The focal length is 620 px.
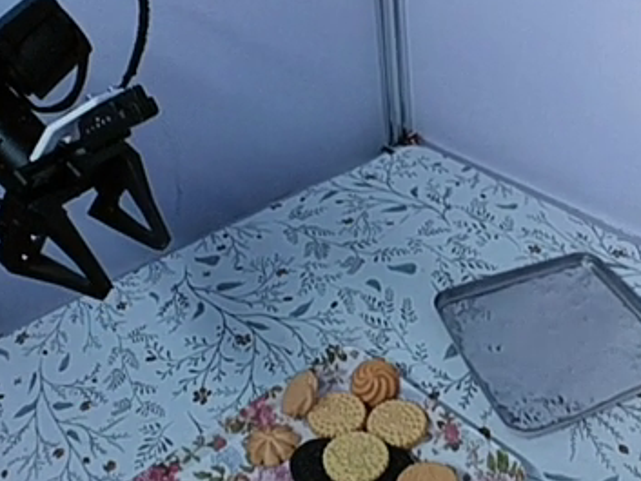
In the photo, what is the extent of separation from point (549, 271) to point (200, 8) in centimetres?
49.9

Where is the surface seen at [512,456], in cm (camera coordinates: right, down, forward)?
(13.5, 15.7, 41.2)

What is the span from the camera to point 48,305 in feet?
2.426

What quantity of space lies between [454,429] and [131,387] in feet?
0.976

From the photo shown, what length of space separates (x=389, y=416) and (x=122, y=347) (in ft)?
0.949

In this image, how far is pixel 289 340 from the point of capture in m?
0.580

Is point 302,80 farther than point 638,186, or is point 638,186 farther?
point 302,80

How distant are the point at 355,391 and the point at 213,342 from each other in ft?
0.541

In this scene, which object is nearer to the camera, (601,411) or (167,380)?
(601,411)

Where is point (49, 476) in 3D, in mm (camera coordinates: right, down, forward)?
(-238, 199, 475)

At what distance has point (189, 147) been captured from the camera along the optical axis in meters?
0.773

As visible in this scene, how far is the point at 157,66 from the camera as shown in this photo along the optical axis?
0.702 metres

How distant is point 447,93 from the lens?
0.825 m

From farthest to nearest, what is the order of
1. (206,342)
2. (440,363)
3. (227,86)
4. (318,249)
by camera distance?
1. (227,86)
2. (318,249)
3. (206,342)
4. (440,363)

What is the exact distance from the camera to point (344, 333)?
576 mm

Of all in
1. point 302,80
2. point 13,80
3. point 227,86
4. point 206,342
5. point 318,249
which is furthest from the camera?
point 302,80

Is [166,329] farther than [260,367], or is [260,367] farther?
[166,329]

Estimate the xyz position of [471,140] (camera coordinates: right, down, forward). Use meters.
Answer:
(0.205, -0.137, 0.823)

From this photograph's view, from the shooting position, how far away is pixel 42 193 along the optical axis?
15.87 inches

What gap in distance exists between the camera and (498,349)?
20.55 inches

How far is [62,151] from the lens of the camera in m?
0.409

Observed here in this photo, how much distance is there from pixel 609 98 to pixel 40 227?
0.561 metres

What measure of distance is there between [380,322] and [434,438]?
149mm
